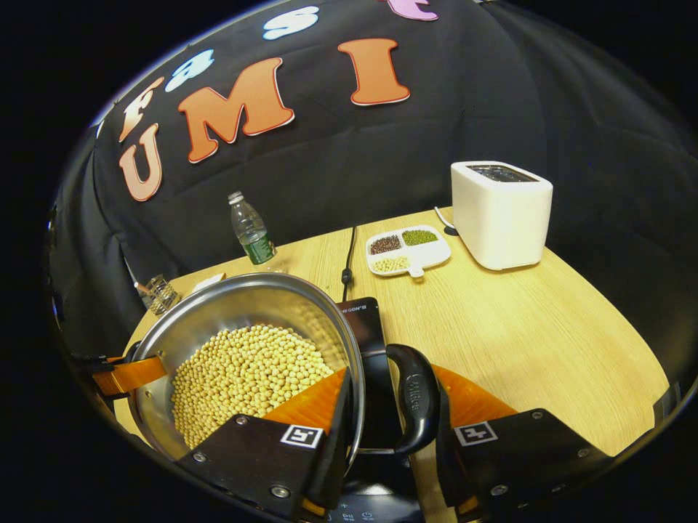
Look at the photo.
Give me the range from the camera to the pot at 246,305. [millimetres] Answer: That's 237 millimetres.
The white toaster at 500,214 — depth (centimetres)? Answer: Roughly 24.4 centimetres.
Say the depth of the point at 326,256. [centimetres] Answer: Roughly 52.5 centimetres.
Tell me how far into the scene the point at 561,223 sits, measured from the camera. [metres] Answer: I'd estimate 0.574 metres.
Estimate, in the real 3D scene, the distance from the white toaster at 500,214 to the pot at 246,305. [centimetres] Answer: I get 32.9 centimetres.
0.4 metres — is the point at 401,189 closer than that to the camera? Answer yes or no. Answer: no
